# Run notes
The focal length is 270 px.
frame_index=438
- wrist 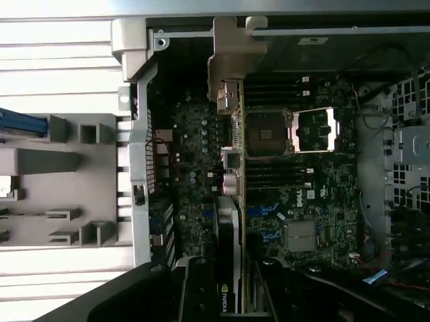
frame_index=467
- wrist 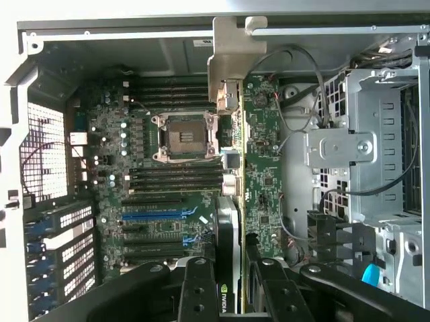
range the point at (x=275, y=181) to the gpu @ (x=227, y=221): 28.7 centimeters
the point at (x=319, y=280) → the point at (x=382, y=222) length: 25.1 centimeters
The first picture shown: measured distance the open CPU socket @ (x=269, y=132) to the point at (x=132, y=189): 23.3 centimeters
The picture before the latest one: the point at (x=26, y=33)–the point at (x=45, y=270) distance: 37.7 centimeters
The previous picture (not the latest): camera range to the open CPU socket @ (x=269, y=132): 40.3 centimeters
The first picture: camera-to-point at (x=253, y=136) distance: 40.1 centimeters
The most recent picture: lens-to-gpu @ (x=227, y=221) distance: 13.3 centimeters
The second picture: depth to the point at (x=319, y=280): 9.3 centimeters
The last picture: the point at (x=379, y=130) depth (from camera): 33.1 centimeters
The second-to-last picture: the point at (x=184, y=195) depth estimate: 40.3 centimeters
